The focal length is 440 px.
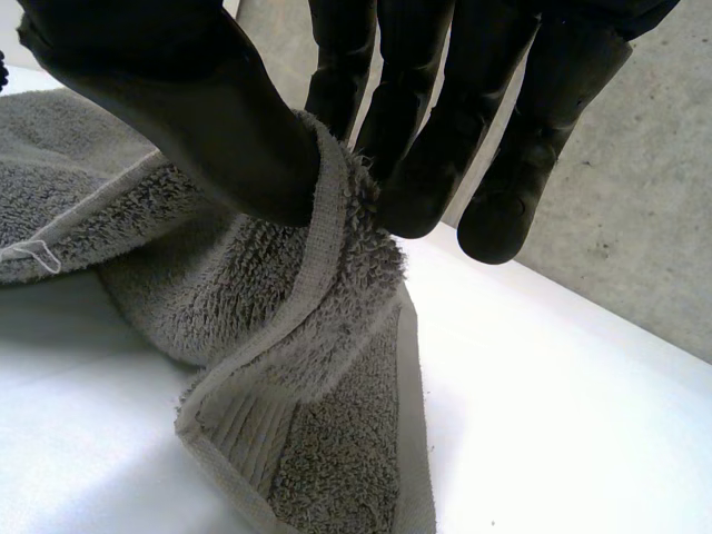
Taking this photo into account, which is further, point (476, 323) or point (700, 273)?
point (700, 273)

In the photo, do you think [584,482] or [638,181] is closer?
[584,482]

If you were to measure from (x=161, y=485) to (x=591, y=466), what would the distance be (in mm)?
230

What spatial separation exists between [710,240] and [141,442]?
2.180 ft

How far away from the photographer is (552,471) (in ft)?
0.763

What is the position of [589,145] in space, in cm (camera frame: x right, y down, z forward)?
(32.7, -16.3, 60.1)

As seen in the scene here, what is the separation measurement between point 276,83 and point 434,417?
785mm

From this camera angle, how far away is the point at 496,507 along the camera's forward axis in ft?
0.637

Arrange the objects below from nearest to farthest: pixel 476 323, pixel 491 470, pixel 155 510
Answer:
pixel 155 510 → pixel 491 470 → pixel 476 323

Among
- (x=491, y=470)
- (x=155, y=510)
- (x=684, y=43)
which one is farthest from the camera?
(x=684, y=43)

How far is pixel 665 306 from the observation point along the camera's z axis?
0.583 m

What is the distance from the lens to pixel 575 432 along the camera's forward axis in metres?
0.276

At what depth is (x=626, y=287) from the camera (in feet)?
1.978

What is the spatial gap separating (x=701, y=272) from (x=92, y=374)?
674 millimetres

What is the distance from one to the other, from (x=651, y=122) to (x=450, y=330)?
17.52 inches

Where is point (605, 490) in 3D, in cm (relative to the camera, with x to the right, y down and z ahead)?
(13.8, 12.3, 23.6)

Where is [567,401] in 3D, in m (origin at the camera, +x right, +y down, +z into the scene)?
(0.155, 0.099, 0.312)

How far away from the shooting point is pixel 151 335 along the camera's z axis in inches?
7.29

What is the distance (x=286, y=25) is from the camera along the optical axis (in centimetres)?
82.4

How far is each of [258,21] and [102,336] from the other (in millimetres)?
839

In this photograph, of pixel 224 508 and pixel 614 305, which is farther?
pixel 614 305

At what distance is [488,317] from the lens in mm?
409

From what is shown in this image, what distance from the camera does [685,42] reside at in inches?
20.97
